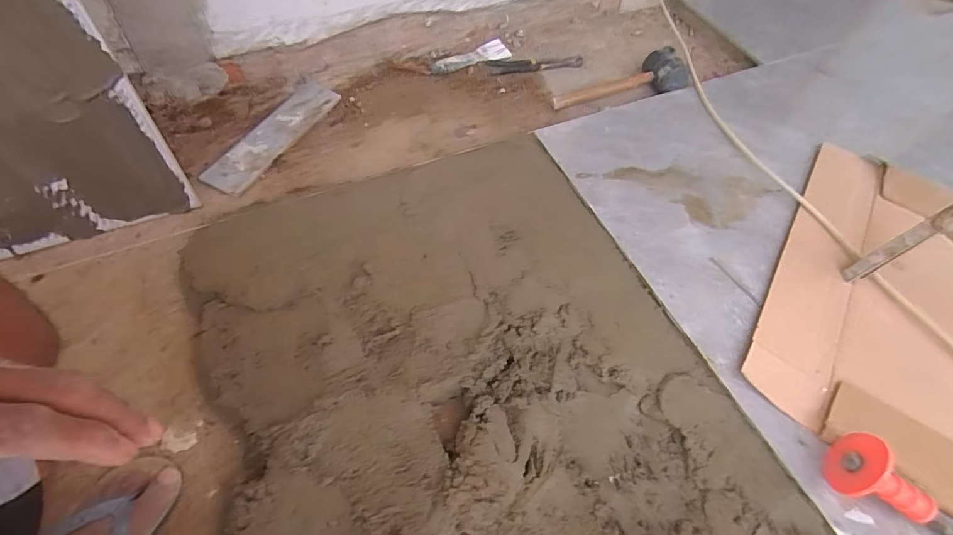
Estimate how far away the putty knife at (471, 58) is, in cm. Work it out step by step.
Edge pixels: (430, 67), (508, 48)
Real size across the line of sight ≈ 17.7 cm
Size in the image = √((508 − 430)² + (67 − 48)²) = 80 px
Focal length ≈ 460 px
Depth = focal length × real size ÷ size in the image = 460 × 17.7 ÷ 80 = 101.8 cm
